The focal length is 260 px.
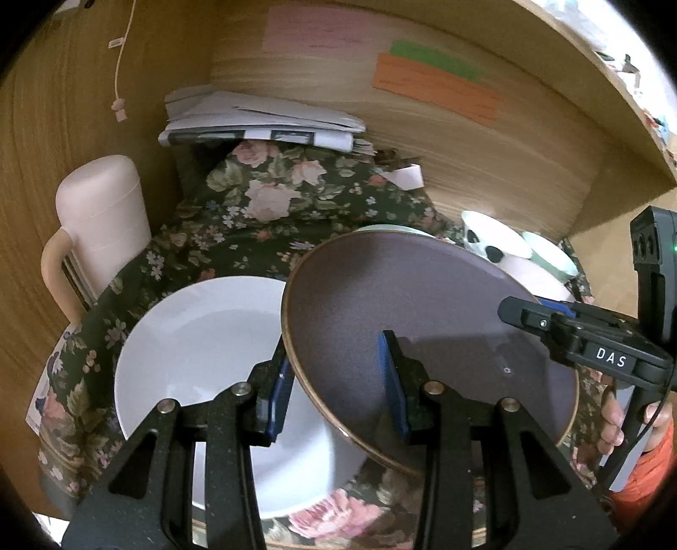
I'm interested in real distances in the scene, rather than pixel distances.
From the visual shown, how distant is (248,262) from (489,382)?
0.248 m

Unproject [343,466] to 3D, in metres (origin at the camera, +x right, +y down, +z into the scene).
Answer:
(0.003, 0.117, 0.126)

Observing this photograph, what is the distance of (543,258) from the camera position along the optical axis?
1.140 ft

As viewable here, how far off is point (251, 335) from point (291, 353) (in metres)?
0.119

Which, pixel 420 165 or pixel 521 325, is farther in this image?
pixel 420 165

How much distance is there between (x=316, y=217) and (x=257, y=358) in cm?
18.6

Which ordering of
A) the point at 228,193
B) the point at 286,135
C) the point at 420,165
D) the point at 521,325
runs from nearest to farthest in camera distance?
1. the point at 521,325
2. the point at 286,135
3. the point at 228,193
4. the point at 420,165

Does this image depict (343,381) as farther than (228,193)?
No

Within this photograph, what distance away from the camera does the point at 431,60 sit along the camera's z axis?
271 millimetres

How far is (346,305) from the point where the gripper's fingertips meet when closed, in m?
0.021

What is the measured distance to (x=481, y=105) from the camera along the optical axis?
30.5 cm

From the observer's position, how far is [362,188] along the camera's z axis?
29.4 centimetres

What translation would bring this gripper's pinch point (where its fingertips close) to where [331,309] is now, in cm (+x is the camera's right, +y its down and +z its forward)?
(-0.3, -1.6, 0.4)

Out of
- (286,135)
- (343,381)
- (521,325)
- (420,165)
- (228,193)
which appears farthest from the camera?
(420,165)

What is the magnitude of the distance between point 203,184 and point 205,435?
265mm

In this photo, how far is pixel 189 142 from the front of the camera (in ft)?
0.699

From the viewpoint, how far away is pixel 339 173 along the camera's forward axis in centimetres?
27.9

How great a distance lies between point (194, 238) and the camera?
0.274 meters

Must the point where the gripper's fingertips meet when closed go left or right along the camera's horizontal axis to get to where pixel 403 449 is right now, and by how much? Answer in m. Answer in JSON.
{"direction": "right", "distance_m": 0.025}

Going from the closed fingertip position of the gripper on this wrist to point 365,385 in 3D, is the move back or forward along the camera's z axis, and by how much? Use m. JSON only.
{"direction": "back", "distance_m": 0.023}

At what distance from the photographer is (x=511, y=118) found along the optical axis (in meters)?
0.306

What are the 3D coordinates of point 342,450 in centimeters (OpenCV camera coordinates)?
(0.2, 11.2, 13.7)

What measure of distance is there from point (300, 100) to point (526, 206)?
1.509ft

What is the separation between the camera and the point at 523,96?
273 mm

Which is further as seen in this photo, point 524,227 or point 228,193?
point 524,227

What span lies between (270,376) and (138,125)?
29.3 cm

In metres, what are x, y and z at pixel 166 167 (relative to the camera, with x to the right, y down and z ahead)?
(-0.224, -0.137, 0.262)
